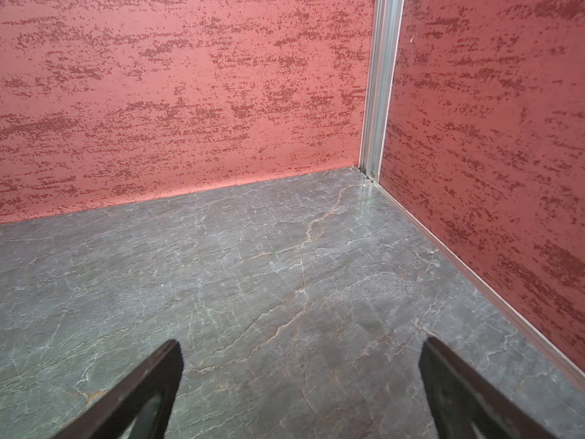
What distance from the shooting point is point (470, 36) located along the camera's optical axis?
0.903 feet

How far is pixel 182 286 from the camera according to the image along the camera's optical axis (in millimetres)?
275

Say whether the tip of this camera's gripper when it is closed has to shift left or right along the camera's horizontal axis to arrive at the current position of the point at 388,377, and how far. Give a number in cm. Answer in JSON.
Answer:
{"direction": "right", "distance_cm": 7.5}

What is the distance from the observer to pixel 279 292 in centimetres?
26.2

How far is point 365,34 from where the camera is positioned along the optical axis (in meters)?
0.403

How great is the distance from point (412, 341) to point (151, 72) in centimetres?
45.6

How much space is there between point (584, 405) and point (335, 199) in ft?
0.988

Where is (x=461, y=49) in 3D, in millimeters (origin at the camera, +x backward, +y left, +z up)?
(-288, -205, 193)

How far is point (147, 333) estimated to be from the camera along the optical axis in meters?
0.236

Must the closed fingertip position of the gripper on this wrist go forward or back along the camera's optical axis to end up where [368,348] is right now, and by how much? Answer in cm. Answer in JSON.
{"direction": "forward", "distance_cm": 11.6}

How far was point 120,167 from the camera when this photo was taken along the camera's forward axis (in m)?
0.419

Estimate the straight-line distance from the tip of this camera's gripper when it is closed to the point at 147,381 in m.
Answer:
0.049

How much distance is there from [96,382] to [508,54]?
46.9 centimetres

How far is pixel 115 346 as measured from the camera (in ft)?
0.745

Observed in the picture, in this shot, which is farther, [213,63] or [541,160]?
[213,63]

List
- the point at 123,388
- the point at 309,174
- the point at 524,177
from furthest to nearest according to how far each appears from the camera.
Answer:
the point at 309,174
the point at 524,177
the point at 123,388

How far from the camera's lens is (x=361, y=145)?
50.6 cm

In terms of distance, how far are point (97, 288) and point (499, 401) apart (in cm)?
34.8

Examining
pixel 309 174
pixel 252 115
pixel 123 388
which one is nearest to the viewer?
pixel 123 388

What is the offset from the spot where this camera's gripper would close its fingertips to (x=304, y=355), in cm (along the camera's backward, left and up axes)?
(-11.6, -0.9, -6.0)

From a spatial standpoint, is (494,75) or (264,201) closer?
(494,75)

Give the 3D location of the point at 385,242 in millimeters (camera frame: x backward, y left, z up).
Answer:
(-310, -118, -27)

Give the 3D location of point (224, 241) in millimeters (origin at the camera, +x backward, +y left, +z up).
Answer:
(-331, 89, -28)

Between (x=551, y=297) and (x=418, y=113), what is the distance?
27.2 cm

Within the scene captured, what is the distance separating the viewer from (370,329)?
0.737 feet

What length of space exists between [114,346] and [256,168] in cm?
33.6

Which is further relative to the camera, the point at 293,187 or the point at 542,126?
the point at 293,187
